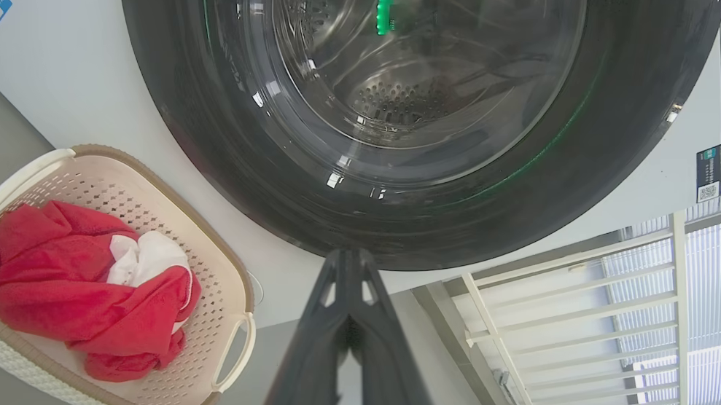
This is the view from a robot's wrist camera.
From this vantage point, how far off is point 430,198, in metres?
Along the camera's viewing axis, point 430,198 is 0.420 metres out.
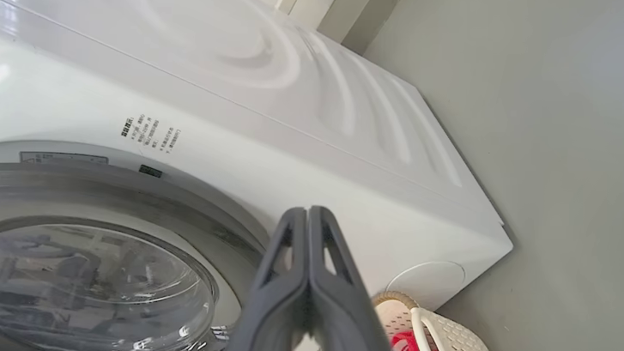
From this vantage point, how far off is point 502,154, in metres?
Along the camera's viewing axis, point 502,154 is 0.672 metres out.
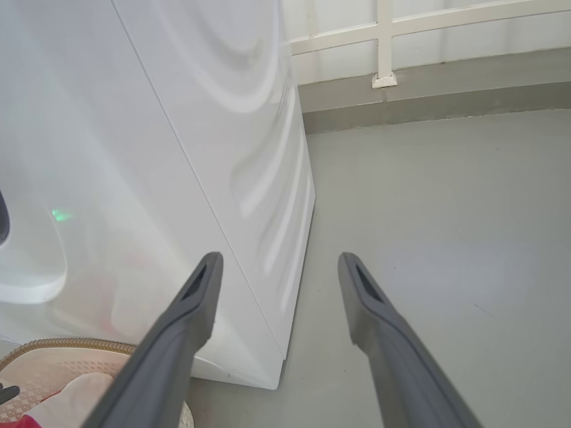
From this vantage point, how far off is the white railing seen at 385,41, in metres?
Along the camera's viewing axis, the white railing seen at 385,41 is 0.949 metres out.
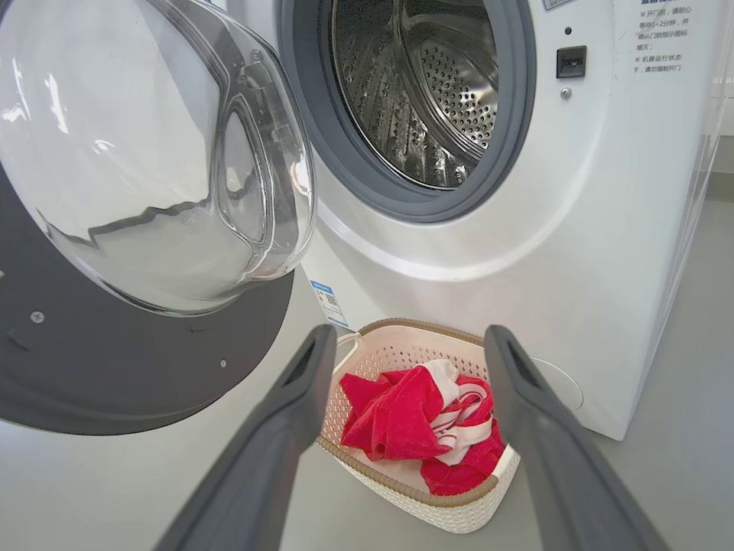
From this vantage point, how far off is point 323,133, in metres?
Along the camera's viewing axis, point 323,133 is 0.564 metres out.
